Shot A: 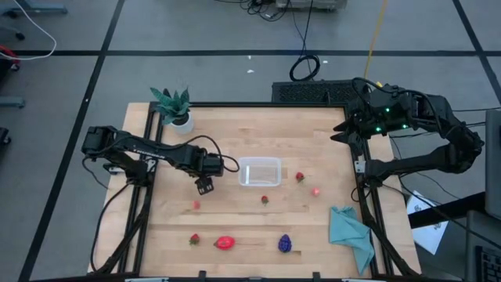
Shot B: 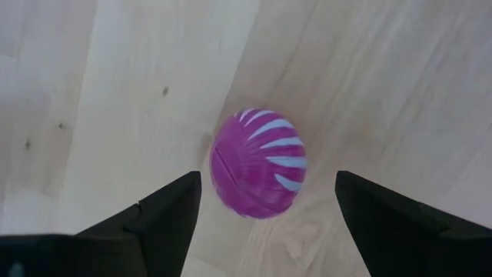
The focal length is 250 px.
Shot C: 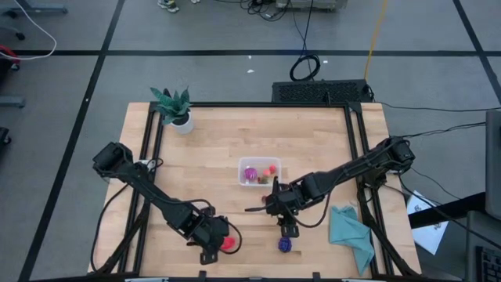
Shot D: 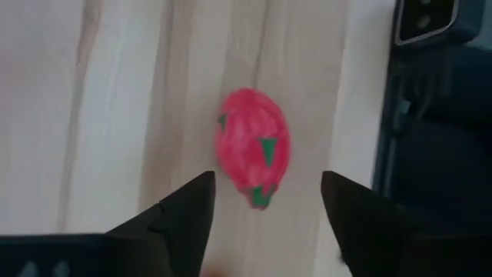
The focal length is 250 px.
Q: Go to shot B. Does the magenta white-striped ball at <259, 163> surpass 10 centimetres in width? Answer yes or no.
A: No
